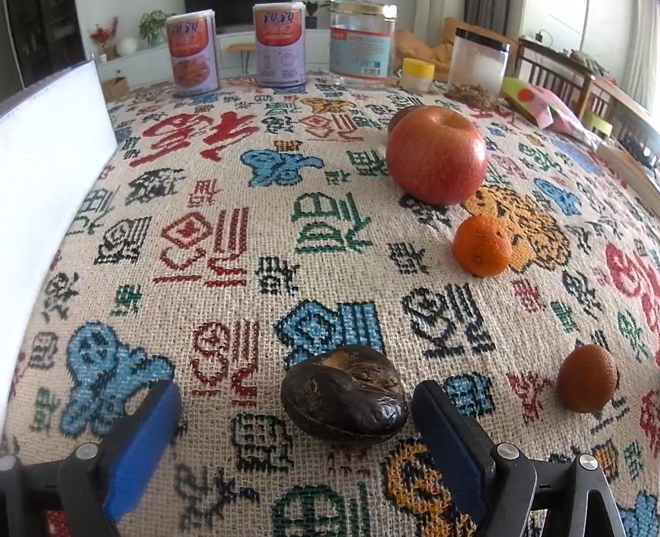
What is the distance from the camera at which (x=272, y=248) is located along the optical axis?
162 mm

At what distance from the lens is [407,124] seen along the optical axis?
0.18m

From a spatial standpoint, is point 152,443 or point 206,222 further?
point 206,222

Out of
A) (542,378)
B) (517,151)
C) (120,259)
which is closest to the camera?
(542,378)

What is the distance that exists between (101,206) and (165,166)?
0.194ft

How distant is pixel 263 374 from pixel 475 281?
4.55 inches

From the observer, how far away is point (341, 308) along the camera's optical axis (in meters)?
0.14

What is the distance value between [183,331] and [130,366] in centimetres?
2.9

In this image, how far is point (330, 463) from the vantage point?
3.73 inches

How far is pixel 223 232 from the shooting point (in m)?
0.17

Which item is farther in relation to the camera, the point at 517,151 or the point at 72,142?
the point at 517,151

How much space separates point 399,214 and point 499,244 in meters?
0.06

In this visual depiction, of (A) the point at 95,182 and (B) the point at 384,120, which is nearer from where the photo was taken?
(A) the point at 95,182

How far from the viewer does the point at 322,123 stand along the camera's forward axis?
28.1 cm

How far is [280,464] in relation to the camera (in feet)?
0.31

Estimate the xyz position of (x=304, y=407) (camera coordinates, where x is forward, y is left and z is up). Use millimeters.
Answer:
(89, 7, -41)

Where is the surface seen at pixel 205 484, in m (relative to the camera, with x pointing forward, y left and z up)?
(0.084, 0.041, -0.073)

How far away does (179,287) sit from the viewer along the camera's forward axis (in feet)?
0.46

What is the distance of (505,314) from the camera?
145 millimetres

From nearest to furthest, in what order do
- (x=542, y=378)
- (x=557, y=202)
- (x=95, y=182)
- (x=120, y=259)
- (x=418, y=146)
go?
1. (x=542, y=378)
2. (x=120, y=259)
3. (x=418, y=146)
4. (x=95, y=182)
5. (x=557, y=202)

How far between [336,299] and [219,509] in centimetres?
9.8

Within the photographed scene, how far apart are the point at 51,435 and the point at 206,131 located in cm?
26.7

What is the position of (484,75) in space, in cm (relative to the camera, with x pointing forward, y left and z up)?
(36.9, -23.2, 28.5)
